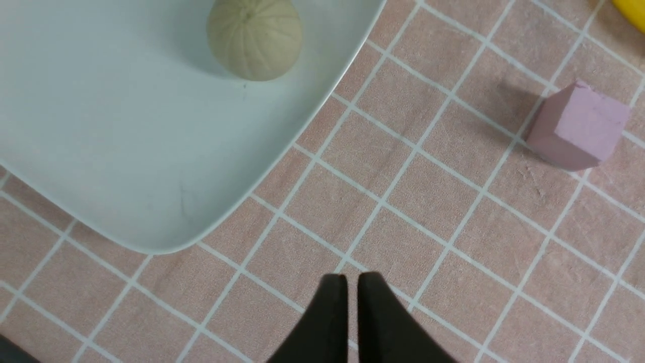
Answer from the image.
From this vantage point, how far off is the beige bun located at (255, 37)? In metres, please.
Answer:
It's about 0.237m away.
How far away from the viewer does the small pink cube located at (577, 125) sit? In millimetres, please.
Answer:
Close to 254mm.
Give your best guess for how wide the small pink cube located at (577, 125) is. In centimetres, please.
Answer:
Around 4.9cm, I'd say.
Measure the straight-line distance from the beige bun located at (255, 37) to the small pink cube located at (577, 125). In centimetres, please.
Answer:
About 18.1cm.
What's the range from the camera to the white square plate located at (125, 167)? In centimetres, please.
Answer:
I'd estimate 27.4cm.
